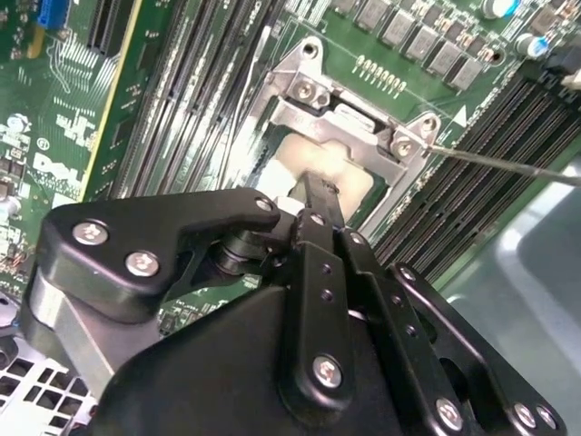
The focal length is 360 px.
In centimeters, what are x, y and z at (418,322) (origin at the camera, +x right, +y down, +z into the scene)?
(3.3, 2.7, 9.0)

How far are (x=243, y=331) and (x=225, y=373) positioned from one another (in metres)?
0.011

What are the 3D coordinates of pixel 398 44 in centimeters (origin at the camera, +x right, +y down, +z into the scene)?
(4.0, -6.3, 13.0)

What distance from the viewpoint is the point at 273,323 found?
3.01 inches

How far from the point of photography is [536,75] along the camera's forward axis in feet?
0.417

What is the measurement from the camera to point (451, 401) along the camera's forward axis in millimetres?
70

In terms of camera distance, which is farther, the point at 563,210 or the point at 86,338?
the point at 563,210

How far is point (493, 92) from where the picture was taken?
0.141m

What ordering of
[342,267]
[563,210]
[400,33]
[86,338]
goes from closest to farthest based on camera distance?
[86,338] → [342,267] → [400,33] → [563,210]

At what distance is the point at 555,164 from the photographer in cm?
15.5

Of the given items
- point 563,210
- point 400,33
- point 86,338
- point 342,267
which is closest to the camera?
point 86,338

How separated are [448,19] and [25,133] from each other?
17.7 centimetres

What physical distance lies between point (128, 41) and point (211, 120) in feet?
0.153

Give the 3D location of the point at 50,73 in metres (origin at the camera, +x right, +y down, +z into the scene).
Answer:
(-0.095, -0.057, 0.141)

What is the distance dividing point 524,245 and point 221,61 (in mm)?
153

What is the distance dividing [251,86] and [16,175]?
0.116m

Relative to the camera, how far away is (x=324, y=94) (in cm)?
14.0

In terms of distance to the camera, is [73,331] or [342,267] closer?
[73,331]

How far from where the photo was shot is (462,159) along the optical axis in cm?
14.3

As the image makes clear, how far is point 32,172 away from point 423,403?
0.181 m

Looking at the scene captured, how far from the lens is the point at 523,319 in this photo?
0.144 metres

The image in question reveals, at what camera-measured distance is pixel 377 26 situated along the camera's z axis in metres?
0.128
